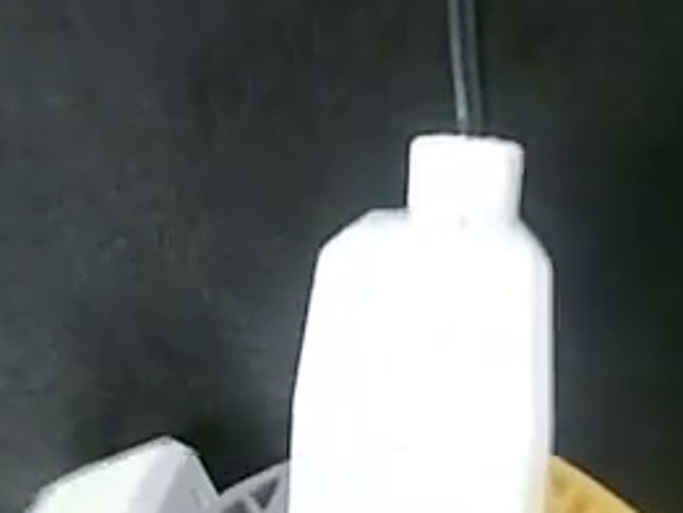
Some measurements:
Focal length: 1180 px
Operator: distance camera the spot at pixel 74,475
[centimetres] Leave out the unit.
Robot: 16.0
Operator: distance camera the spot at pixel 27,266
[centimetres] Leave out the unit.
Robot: 15.8
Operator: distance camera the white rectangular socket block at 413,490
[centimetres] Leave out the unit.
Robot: 9.8
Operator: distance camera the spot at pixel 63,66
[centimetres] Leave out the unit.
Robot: 15.4
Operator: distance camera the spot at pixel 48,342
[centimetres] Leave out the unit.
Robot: 15.9
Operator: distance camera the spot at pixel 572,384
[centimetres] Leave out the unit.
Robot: 14.7
